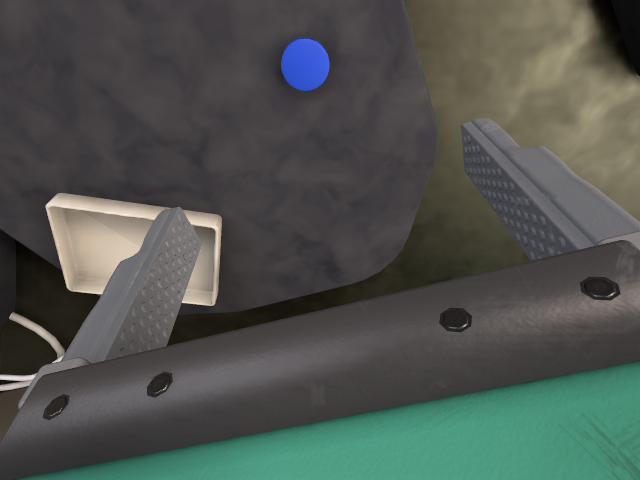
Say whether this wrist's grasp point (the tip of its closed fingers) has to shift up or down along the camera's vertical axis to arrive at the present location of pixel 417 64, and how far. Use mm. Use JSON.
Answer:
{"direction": "up", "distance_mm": 144}

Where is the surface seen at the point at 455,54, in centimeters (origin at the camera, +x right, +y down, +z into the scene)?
(14.8, -20.3, 41.9)

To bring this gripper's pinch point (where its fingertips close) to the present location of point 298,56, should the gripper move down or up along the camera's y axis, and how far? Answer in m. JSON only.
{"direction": "up", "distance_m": 0.144}

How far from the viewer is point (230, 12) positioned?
1.074 feet

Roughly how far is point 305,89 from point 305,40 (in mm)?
41

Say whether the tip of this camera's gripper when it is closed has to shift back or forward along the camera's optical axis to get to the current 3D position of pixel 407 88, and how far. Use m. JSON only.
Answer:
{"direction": "forward", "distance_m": 0.220}

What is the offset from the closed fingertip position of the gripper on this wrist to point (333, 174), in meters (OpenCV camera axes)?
(0.015, -0.052, 0.272)

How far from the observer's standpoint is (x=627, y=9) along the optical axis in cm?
37.7

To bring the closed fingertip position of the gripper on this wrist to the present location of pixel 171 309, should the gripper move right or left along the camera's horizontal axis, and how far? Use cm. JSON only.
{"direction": "left", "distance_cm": 5.0}

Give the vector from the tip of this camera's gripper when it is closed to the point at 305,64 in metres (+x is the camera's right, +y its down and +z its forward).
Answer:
(-0.013, -0.138, 0.195)

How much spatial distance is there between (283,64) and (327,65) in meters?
0.040

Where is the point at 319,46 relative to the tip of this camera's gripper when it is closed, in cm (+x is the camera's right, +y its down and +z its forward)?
(0.0, -15.1, 18.7)

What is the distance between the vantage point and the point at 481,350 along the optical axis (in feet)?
0.175

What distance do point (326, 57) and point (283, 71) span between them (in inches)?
1.61

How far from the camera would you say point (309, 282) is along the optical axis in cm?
51.8

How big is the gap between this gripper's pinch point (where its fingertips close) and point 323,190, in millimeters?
285

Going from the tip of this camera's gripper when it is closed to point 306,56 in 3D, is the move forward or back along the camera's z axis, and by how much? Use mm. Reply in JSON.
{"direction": "forward", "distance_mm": 191}

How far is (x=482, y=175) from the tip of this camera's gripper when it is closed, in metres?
0.059

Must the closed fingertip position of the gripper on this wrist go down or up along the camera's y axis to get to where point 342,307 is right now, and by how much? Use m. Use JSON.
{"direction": "down", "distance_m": 0.032}

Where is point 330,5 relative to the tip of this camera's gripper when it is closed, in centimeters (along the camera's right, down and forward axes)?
(0.9, -18.0, 17.6)
